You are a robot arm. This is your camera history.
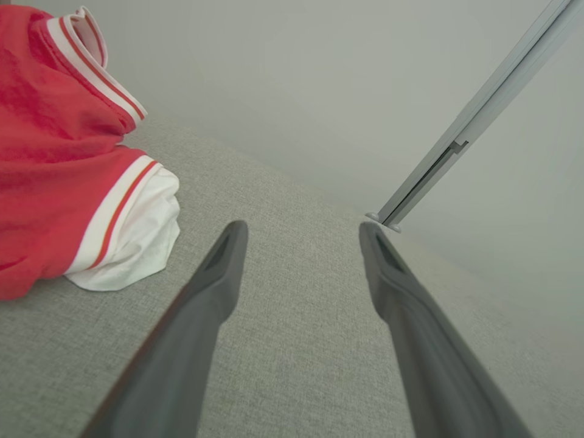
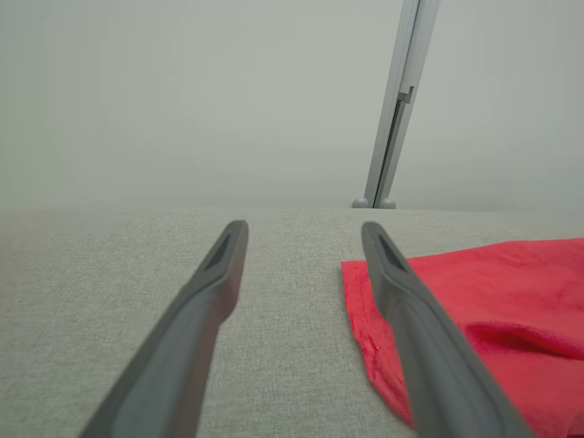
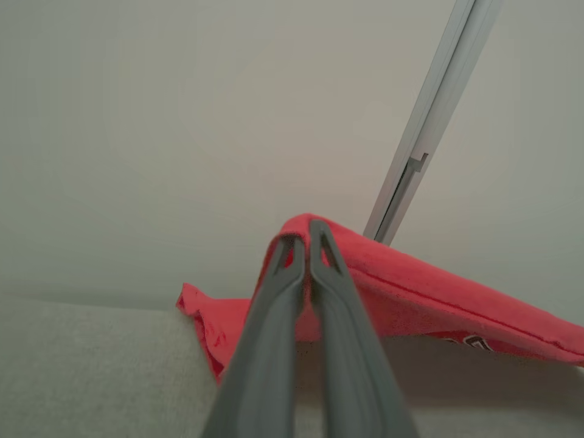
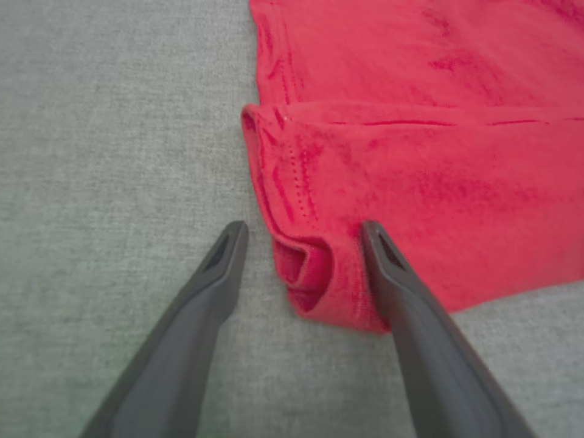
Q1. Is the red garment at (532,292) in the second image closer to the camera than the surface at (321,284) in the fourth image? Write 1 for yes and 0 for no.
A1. 0

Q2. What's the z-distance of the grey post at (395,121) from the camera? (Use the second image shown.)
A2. 637 mm

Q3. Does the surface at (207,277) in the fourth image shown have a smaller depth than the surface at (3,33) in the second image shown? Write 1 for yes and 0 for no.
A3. 1

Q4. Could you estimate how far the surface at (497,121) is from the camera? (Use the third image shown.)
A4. 458 mm

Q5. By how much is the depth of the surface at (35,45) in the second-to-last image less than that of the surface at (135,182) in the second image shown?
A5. 303 mm

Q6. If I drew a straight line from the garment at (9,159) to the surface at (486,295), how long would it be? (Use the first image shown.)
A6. 533 mm

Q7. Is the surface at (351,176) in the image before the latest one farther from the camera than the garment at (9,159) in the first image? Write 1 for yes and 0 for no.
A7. 1

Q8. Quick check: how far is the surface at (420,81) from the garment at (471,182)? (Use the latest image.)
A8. 59 mm

